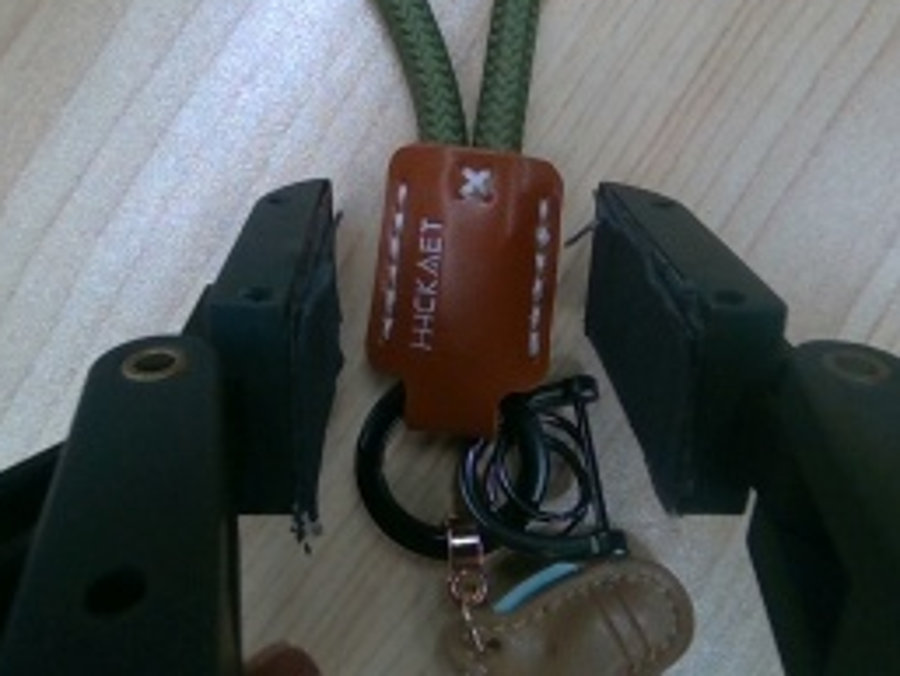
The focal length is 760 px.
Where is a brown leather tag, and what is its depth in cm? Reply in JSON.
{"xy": [471, 229], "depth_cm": 10.5}
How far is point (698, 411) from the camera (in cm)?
7.6
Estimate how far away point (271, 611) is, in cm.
11.3
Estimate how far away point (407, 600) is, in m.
0.115
